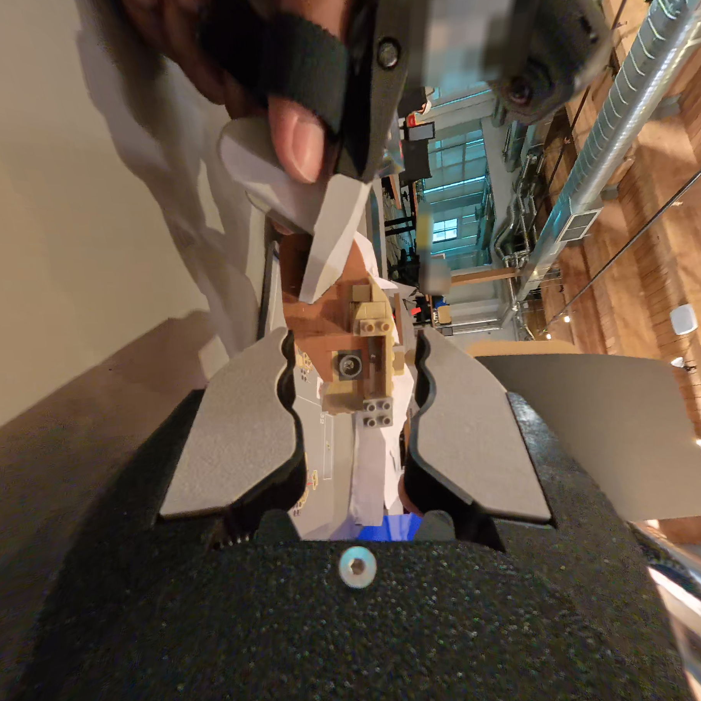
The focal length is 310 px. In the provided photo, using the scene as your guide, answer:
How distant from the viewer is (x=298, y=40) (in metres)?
0.095

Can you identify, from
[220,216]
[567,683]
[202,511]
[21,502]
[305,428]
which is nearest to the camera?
[567,683]

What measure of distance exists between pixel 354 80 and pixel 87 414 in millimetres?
142

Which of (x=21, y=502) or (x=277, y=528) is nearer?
(x=277, y=528)

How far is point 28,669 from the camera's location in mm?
43

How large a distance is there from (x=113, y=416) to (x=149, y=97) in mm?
137

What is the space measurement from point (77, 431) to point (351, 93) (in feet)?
0.466

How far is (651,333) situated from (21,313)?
5338mm

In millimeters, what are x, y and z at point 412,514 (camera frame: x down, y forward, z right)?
(198, 370, 75)

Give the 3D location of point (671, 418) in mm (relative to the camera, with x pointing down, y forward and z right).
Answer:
(131, 577, 611)

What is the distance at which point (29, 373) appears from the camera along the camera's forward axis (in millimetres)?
89

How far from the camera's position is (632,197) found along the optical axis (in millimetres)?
3917

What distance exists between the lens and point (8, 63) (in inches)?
3.67

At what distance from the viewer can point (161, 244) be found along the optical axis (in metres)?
0.136

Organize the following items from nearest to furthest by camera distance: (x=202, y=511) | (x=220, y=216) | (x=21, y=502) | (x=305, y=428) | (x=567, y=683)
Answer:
(x=567, y=683)
(x=202, y=511)
(x=21, y=502)
(x=220, y=216)
(x=305, y=428)

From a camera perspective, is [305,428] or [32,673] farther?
[305,428]

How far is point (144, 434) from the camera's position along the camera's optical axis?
119 mm

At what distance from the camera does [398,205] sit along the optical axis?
108.62 inches

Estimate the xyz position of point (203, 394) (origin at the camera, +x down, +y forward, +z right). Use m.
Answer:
(0.013, 0.090, -0.042)

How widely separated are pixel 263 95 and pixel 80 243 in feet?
0.258

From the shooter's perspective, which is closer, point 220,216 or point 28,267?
point 28,267

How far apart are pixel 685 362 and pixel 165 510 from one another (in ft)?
15.507

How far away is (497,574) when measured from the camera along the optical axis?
4.8 centimetres
